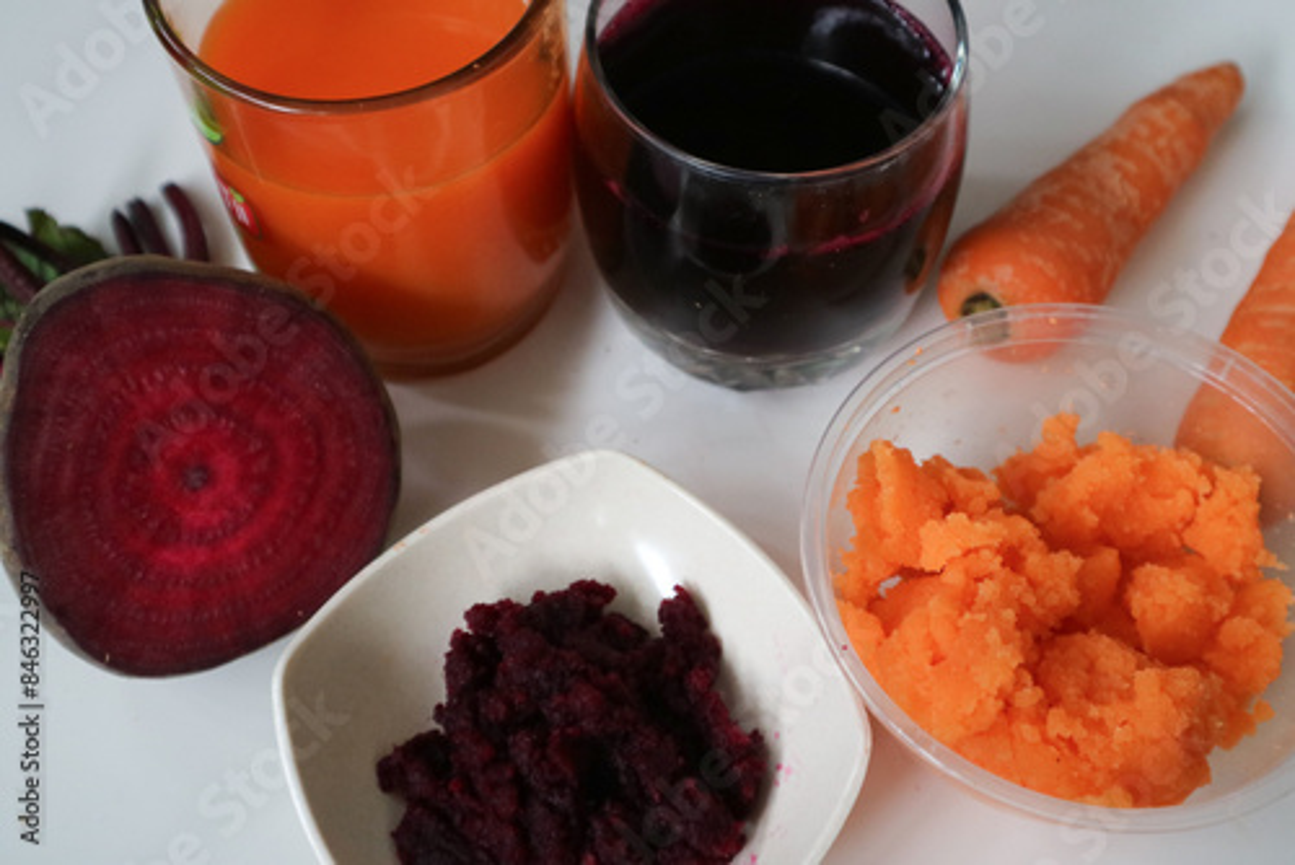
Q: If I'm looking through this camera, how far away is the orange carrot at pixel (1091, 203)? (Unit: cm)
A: 52.8
